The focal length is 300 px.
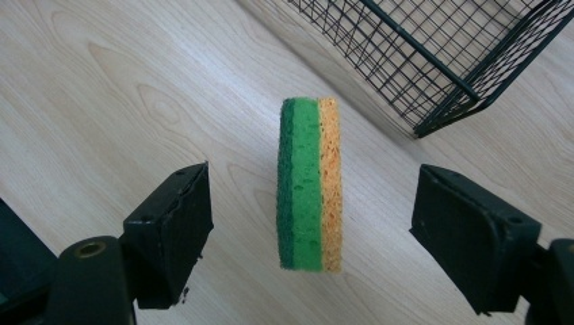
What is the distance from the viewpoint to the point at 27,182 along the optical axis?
22.1 cm

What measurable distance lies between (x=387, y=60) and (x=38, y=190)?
287mm

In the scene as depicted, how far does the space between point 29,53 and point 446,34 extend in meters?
0.338

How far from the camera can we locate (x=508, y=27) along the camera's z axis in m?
0.239

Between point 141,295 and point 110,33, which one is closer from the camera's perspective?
point 141,295

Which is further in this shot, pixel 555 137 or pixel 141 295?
pixel 555 137

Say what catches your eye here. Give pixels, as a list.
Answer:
- upright green-and-yellow sponge [309, 184]
- wire basket [435, 61]

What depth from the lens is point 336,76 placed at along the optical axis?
23.4 centimetres

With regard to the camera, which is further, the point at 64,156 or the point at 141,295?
the point at 64,156

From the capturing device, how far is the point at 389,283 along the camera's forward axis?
0.692ft

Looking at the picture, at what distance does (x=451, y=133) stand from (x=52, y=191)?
0.308 m

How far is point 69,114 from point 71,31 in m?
0.070

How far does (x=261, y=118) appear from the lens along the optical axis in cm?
22.9

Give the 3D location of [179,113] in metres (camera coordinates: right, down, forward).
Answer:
(-0.084, -0.038, 0.230)

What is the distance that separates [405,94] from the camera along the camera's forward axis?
0.231 metres

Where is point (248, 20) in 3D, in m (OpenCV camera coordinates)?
(-0.031, -0.116, 0.241)

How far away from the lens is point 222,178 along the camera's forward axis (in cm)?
22.2

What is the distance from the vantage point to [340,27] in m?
0.239
